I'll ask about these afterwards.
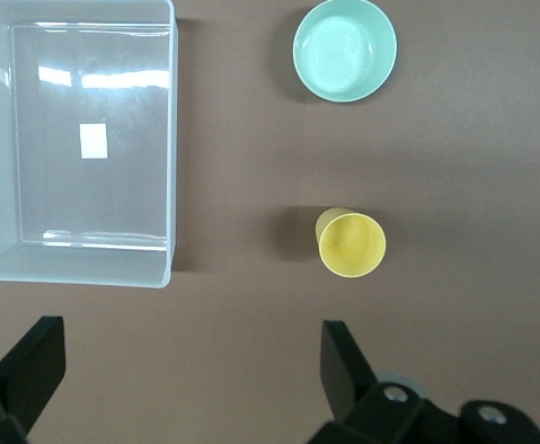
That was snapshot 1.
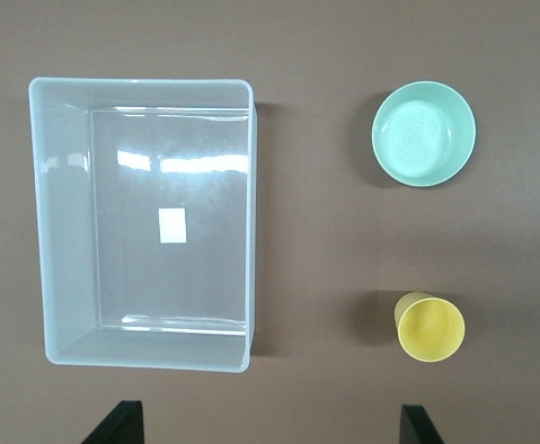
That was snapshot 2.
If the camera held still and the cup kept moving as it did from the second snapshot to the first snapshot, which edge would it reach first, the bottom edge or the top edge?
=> the top edge
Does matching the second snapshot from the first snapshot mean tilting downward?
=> no
